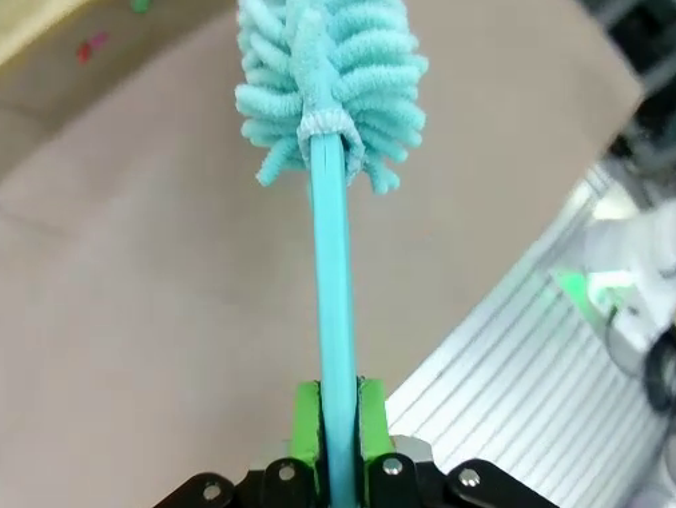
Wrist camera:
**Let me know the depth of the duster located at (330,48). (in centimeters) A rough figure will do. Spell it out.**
thirteen centimetres

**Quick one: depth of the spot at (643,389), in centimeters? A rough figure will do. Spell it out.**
seventy centimetres

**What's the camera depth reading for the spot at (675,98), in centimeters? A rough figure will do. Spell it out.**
one hundred seventy centimetres

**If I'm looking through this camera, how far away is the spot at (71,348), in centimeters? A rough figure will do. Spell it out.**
thirty-nine centimetres

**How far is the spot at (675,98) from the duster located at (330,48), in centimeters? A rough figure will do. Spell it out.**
two hundred twenty-six centimetres

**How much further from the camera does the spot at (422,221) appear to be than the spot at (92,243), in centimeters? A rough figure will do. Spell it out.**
eight centimetres

